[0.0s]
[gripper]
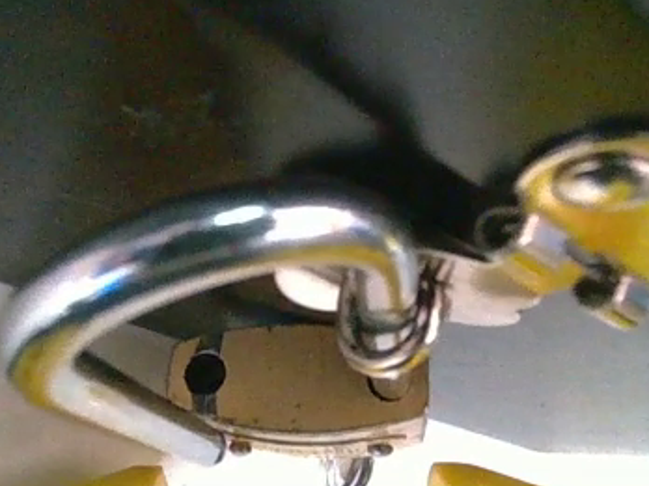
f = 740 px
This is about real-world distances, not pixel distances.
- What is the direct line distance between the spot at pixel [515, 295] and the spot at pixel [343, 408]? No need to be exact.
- 0.03 m
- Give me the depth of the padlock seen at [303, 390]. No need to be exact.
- 0.10 m
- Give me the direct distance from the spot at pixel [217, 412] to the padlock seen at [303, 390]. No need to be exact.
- 0.01 m
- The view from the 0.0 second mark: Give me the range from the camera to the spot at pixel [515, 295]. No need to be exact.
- 0.07 m
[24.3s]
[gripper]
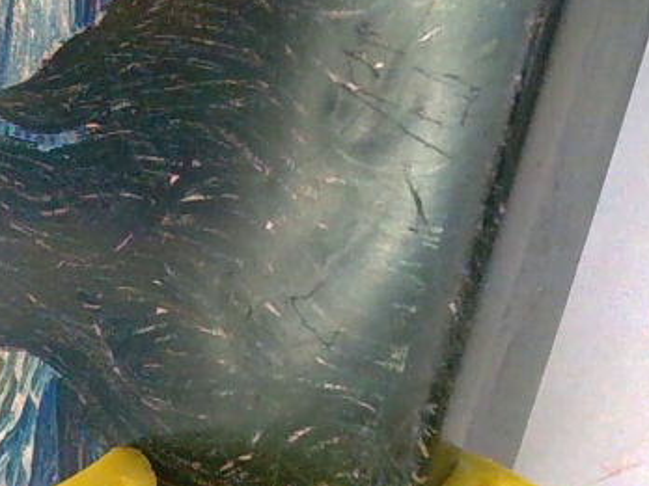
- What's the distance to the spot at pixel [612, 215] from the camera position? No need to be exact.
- 0.14 m
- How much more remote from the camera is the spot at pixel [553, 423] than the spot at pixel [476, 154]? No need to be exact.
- 0.08 m
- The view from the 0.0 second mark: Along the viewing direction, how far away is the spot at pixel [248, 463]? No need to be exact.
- 0.12 m
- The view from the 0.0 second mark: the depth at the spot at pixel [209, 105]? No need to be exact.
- 0.05 m
